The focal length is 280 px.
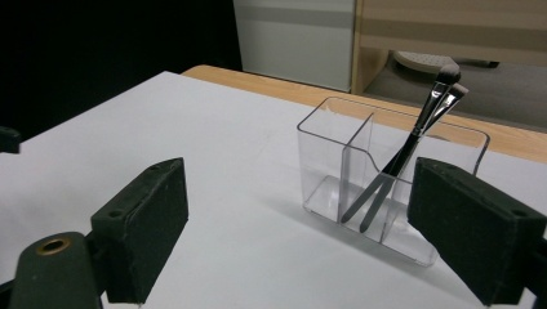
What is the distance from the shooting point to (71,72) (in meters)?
1.150

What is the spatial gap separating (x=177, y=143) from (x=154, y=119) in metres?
0.099

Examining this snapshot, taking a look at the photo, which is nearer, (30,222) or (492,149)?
(30,222)

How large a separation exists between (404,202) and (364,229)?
2.37 inches

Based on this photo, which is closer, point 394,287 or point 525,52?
point 394,287

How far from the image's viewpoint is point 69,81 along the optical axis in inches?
45.30

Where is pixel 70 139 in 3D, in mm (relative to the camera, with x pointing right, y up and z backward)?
(-324, 23, -446)

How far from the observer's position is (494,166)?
0.306 metres

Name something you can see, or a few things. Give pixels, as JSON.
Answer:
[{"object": "clear holder", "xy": [387, 193]}]

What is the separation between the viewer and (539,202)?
266mm

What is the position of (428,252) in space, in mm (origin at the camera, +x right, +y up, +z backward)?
(124, -78, -221)

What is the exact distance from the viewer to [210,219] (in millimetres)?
293

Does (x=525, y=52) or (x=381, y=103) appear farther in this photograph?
(x=525, y=52)

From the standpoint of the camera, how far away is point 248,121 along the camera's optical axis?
0.431 metres

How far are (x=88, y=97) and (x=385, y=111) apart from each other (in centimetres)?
136.5

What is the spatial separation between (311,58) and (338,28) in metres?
0.227

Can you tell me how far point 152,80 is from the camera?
0.597 metres

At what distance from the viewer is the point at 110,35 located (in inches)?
48.69
